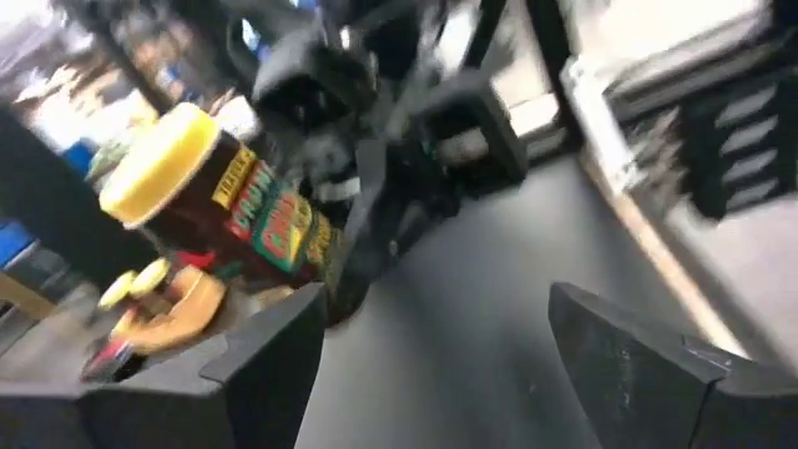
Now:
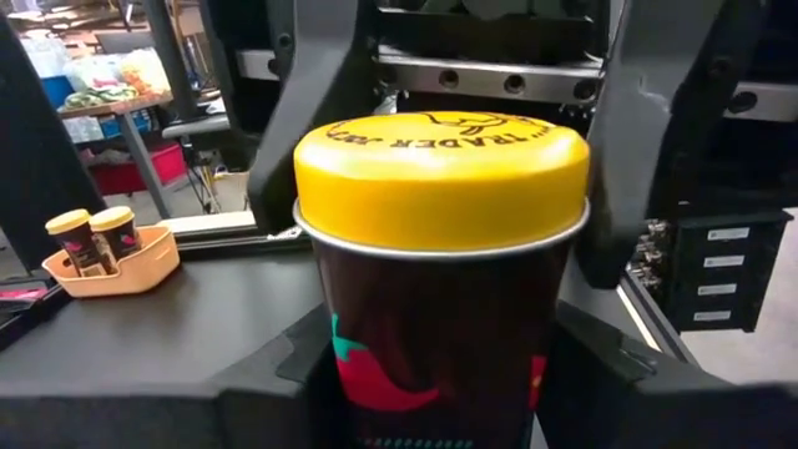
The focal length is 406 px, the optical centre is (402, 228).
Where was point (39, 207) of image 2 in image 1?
[109, 265]
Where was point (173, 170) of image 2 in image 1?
hidden
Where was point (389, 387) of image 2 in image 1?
moved
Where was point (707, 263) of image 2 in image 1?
[733, 139]
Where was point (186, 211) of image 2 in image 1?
hidden
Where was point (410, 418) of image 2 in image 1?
moved
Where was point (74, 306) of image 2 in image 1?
[152, 359]
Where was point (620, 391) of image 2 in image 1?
on the gripper
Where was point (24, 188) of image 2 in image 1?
[91, 253]
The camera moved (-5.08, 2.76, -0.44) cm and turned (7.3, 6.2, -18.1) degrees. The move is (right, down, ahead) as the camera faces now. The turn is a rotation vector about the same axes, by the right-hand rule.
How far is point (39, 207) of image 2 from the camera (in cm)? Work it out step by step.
In image 1: (109, 265)
Lens distortion: small
Corrected for the turn = (109, 265) rotated by (-7.3, -6.2, 18.1) degrees = (30, 213)
Parallax in x = 30 - 39 = -9 px, too small to triangulate
Depth by eye ≈ 248.0 cm
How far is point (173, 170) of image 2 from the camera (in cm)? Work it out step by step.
In image 1: hidden, so can't triangulate
Depth by eye ≈ 297.9 cm
